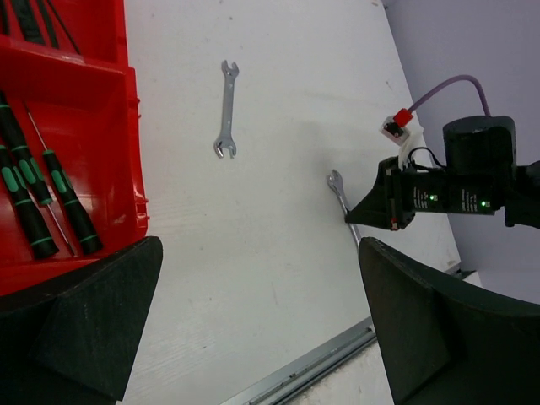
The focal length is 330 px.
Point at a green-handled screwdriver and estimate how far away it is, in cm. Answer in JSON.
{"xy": [79, 219], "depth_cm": 28.1}
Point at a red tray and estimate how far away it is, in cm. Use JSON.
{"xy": [81, 99], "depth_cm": 29.1}
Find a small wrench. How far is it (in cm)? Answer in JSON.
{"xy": [224, 143], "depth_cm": 41.8}
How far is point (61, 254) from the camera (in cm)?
27.8
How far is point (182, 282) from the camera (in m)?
0.347
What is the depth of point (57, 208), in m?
0.282
